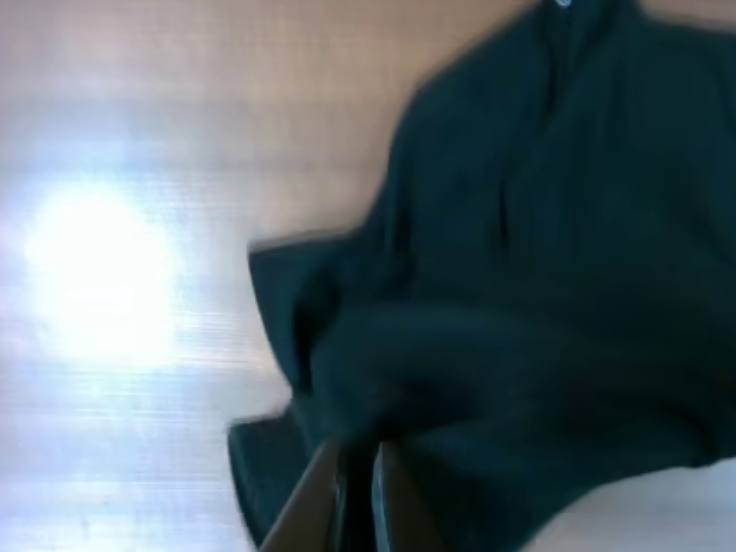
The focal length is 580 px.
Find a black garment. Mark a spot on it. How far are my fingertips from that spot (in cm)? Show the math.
Where the fingertips would meet: at (359, 469), depth ≈ 9.5 cm
Black garment: at (620, 299), depth ≈ 37.9 cm
Ahead = object depth - fingertip depth = 37.9 - 9.5 = 28.4 cm
Right of the fingertips ≈ 16.9 cm
Down from the fingertips ≈ -1.1 cm
Distance = √(ahead² + right² + down²) = √(28.4² + 16.9² + (-1.1)²) = 33.1 cm
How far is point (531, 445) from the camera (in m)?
0.351
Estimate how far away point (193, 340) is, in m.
0.384
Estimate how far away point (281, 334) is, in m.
0.379
